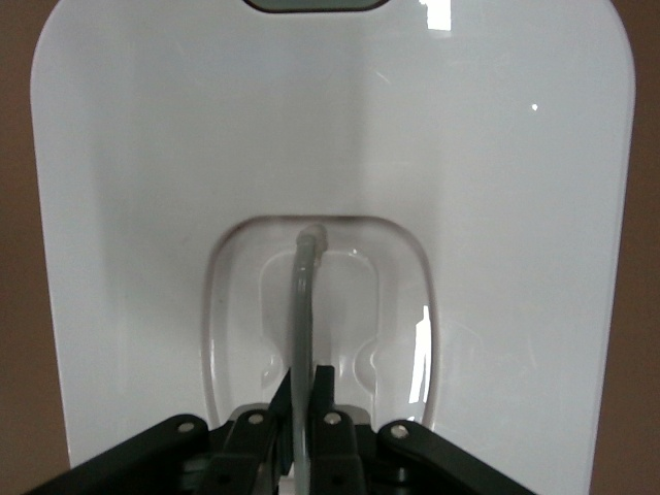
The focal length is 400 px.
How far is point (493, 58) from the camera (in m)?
0.148
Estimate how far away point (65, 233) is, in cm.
17.2
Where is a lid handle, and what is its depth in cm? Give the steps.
Location: (302, 309)
Endpoints: (294, 470), (310, 226)
Size in pixels = √((310 - 294)² + (470 - 226)²) = 245 px
Actual size ≈ 9.1 cm
Depth = focal length × actual size / size in pixels = 400 × 9.1 / 245 = 14.9 cm
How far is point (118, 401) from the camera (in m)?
0.196
